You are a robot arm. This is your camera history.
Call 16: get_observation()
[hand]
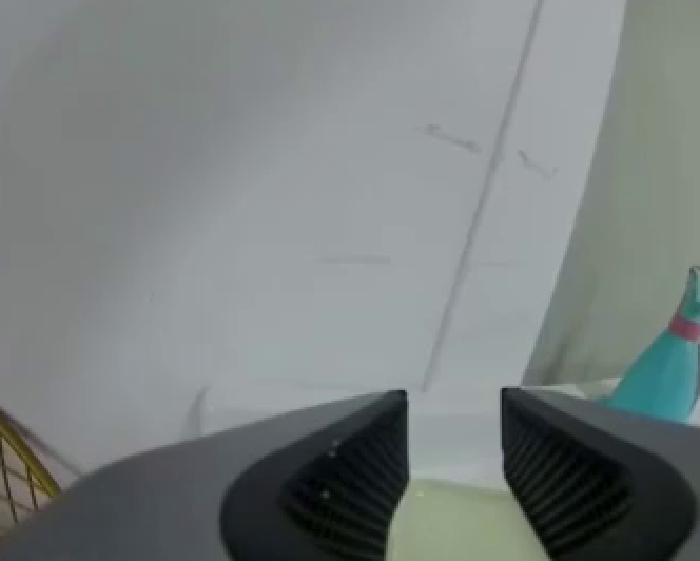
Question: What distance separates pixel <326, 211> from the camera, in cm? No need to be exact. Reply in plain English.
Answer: Around 20 cm.

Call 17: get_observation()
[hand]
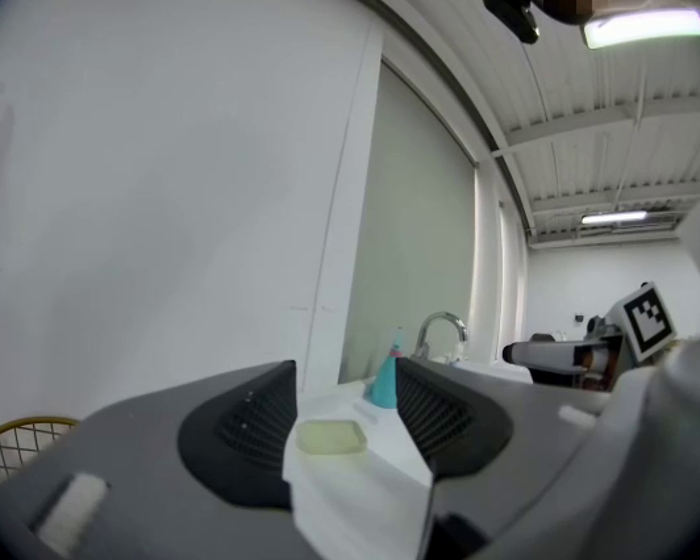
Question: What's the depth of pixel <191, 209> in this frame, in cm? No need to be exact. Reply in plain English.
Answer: Estimated at 27 cm.

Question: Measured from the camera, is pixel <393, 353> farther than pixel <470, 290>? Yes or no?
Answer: No.

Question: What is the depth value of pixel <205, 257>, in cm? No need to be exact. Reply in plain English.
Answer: I'd estimate 29 cm.

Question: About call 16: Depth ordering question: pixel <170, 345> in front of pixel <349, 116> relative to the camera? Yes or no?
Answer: No.

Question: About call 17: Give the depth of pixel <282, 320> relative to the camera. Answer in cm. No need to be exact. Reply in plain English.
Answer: 38 cm from the camera.

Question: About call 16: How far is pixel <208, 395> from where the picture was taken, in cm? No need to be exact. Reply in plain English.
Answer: It's about 22 cm away.

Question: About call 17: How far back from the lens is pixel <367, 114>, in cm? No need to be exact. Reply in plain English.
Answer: Maybe 53 cm.

